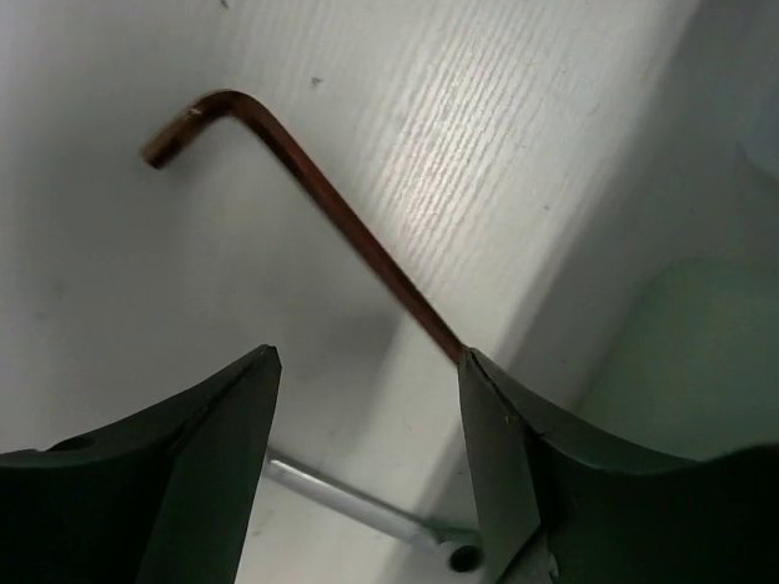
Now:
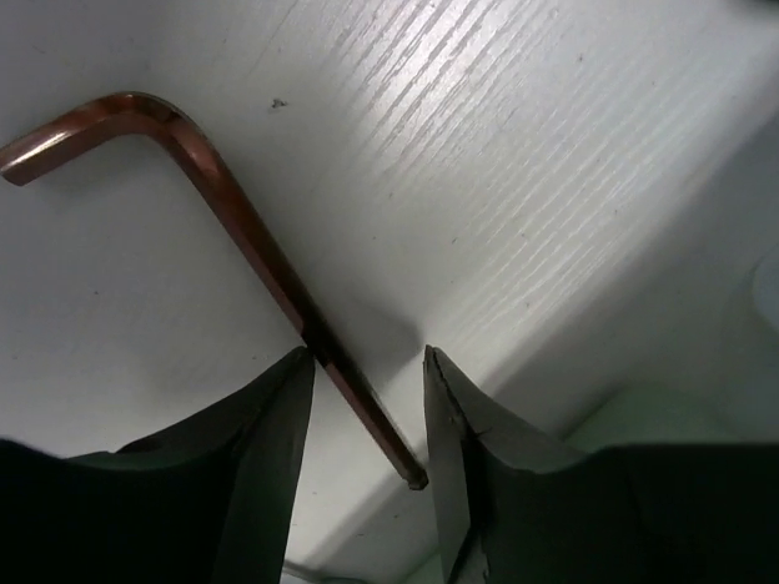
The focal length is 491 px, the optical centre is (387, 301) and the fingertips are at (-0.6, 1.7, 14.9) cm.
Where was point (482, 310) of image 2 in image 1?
[509, 219]
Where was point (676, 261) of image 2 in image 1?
[665, 144]
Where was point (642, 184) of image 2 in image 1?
[608, 87]
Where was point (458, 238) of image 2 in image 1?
[471, 160]
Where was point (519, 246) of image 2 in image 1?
[524, 157]
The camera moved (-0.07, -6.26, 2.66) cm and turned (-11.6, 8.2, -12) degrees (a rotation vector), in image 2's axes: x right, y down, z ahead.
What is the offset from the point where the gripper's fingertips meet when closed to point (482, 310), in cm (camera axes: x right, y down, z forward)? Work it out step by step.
Match in image 1: (509, 219)
Lens distortion: small
With the camera's turn undone = (509, 219) rotated by (11.6, -8.2, 12) degrees = (466, 137)
Disparity in y = 137 − 310 = -173 px
Pixels from centre = 137 − 301 = -164 px
Depth = (focal length × move down − pixels from centre × move ahead) ÷ disparity = (491 × (-6.26) − (-164) × 2.66) ÷ (-173) = (-3073.66 − (-436.24)) ÷ (-173) = -2637.42 ÷ (-173) = 15.2 cm
Right of the camera = (x − centre x) × depth ÷ focal length = (482 − 387) × 15.2 ÷ 491 = 2.9 cm
Down from the camera = (y − centre y) × depth ÷ focal length = (310 − 301) × 15.2 ÷ 491 = 0.3 cm
From the fingertips = (right, down, depth) − fingertips = (2.9, 0.3, 15.2) − (-0.6, 1.7, 14.9) = (3.5, -1.4, 0.3) cm
Between the fingers? maybe
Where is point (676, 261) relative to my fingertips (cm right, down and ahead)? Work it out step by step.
Match in image 1: (665, 144)
Lens distortion: small
With the camera's turn undone = (665, 144) rotated by (11.6, -8.2, 12) degrees = (631, 99)
Disparity in y = 99 − 261 = -162 px
Pixels from centre = 99 − 301 = -202 px
Depth = (focal length × move down − pixels from centre × move ahead) ÷ disparity = (491 × (-6.26) − (-202) × 2.66) ÷ (-162) = (-3073.66 − (-537.32)) ÷ (-162) = -2536.34 ÷ (-162) = 15.7 cm
Right of the camera = (x − centre x) × depth ÷ focal length = (676 − 387) × 15.7 ÷ 491 = 9.2 cm
Down from the camera = (y − centre y) × depth ÷ focal length = (261 − 301) × 15.7 ÷ 491 = -1.3 cm
From the fingertips = (right, down, depth) − fingertips = (9.2, -1.3, 15.7) − (-0.6, 1.7, 14.9) = (9.8, -3.0, 0.8) cm
Between the fingers? no
